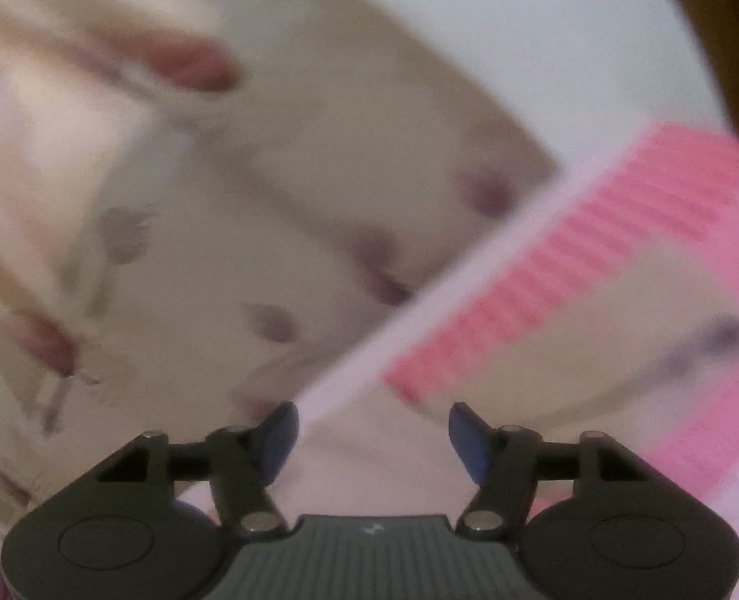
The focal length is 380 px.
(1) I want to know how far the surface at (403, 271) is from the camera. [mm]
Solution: That's 432 mm.
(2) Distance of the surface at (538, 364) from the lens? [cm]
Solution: Looks like 29.7 cm.
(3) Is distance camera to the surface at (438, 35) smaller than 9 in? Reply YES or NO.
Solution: NO
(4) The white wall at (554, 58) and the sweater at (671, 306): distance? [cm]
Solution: About 32.6 cm, straight-line.
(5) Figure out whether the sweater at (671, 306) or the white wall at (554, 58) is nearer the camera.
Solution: Should be the sweater.
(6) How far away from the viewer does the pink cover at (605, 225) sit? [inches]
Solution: Somewhere near 13.2 in.
